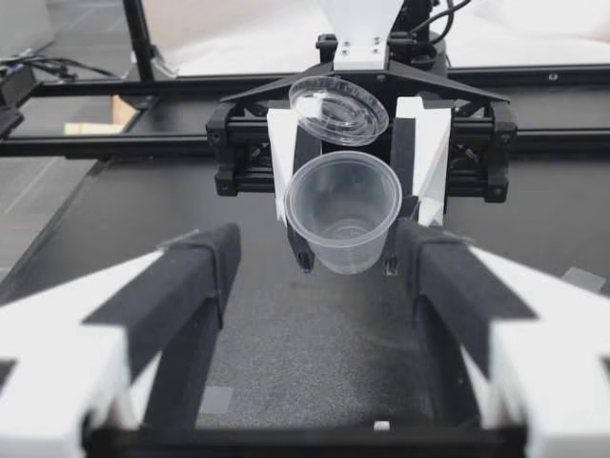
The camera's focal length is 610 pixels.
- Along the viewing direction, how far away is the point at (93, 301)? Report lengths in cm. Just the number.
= 7.7
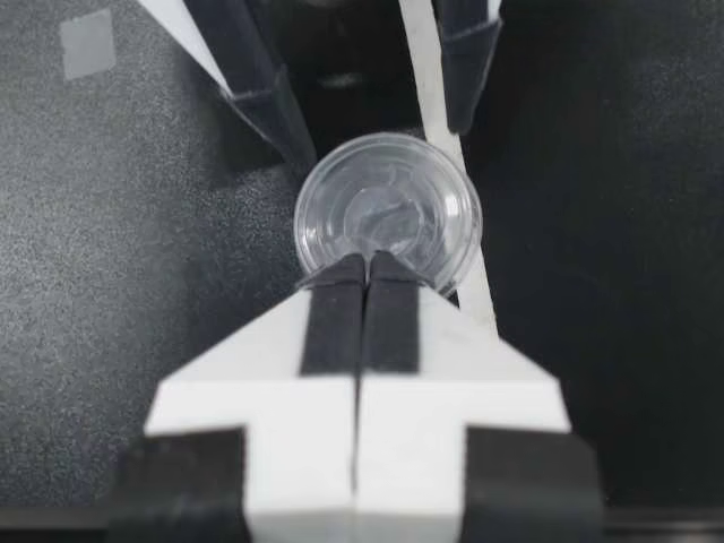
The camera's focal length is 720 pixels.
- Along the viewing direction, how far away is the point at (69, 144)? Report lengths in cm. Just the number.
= 23.3
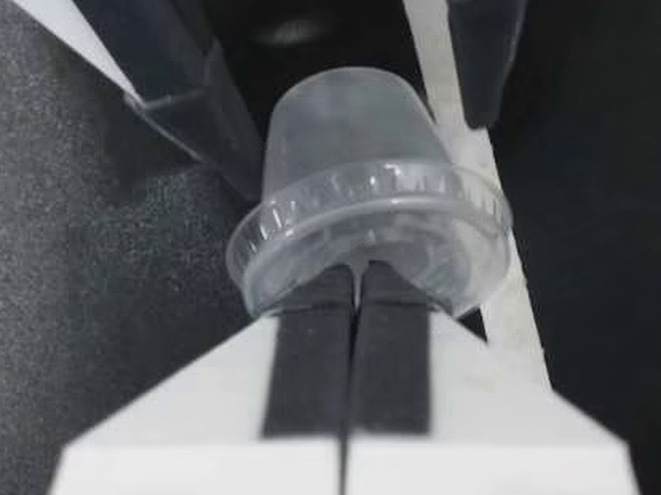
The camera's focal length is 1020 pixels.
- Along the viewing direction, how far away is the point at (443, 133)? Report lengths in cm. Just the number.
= 19.3
